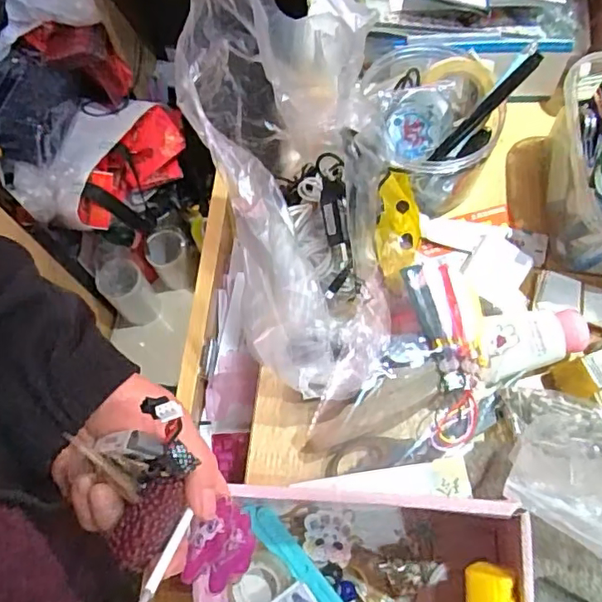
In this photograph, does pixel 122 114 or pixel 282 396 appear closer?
pixel 282 396

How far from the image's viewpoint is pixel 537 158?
49.3 cm

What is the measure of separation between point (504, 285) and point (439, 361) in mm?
87

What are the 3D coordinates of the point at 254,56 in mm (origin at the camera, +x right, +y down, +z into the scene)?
(-33, -173, 401)

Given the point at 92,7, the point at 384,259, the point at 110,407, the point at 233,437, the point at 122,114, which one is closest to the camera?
the point at 110,407

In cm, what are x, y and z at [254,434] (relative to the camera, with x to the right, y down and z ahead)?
(-3.5, 10.1, 42.9)

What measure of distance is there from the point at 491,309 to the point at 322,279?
0.133m

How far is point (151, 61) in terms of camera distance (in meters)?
1.200

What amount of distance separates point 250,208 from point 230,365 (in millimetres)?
202

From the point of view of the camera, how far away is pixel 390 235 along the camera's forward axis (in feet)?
1.402

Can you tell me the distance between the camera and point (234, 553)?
0.285 meters

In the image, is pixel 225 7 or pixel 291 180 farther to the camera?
pixel 291 180

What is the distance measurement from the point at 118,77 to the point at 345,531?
940 millimetres

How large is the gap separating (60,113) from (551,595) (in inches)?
39.90

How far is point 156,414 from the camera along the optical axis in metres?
0.237

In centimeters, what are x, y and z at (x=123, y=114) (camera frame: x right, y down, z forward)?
(-34.9, -36.5, 111.4)

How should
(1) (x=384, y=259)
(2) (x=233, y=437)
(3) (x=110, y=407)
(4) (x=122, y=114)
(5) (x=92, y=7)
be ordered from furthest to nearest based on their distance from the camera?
(4) (x=122, y=114) > (5) (x=92, y=7) > (2) (x=233, y=437) > (1) (x=384, y=259) > (3) (x=110, y=407)

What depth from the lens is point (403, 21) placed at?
49.2cm

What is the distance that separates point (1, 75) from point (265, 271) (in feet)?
2.839

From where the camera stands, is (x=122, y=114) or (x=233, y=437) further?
(x=122, y=114)

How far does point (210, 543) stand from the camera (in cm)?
28.0

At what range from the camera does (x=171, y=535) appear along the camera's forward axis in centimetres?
27.1

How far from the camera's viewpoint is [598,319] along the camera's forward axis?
439 millimetres
